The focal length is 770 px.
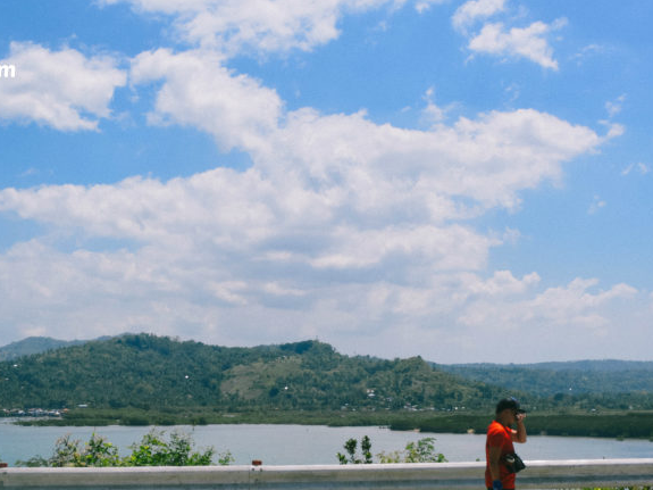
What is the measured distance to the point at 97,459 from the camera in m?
11.0

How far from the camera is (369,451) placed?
12.0m

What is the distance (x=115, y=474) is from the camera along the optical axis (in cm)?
861

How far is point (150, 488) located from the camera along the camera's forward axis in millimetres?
8655

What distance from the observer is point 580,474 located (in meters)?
9.56

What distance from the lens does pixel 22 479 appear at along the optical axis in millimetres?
8594

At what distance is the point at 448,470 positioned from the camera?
9261 millimetres

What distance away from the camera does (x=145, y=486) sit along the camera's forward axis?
865 centimetres

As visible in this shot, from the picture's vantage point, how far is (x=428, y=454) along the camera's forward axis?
12462mm

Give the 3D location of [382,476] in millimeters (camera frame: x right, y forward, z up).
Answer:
(654, 9085, -2751)

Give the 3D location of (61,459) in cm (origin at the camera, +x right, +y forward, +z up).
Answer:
(-394, 1116, -320)

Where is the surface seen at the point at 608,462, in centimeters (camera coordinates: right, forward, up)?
(348, 967, -270)
